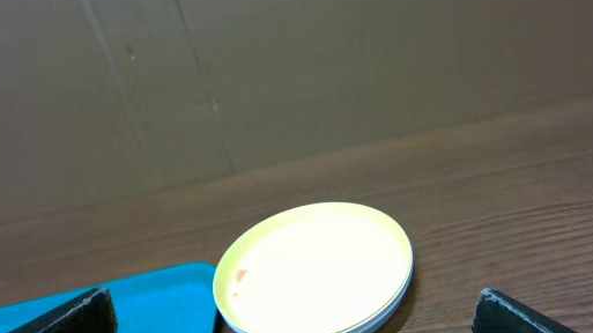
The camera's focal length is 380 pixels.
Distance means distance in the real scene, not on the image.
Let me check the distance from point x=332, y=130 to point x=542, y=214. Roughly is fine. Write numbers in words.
Three hundred twenty-eight millimetres.
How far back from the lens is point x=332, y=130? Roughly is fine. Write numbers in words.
Six hundred seventeen millimetres.
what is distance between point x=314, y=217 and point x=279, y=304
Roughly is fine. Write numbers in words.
One hundred twelve millimetres.
